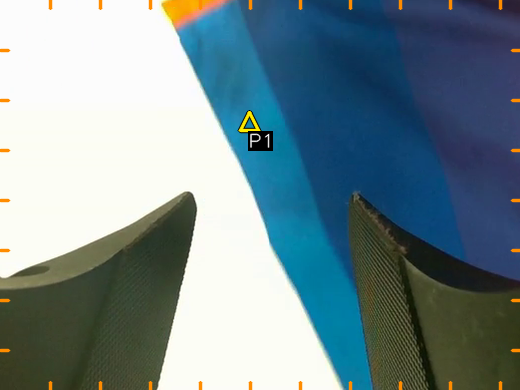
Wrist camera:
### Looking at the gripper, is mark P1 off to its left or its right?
Left

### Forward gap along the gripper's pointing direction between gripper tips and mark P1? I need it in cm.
7.5cm

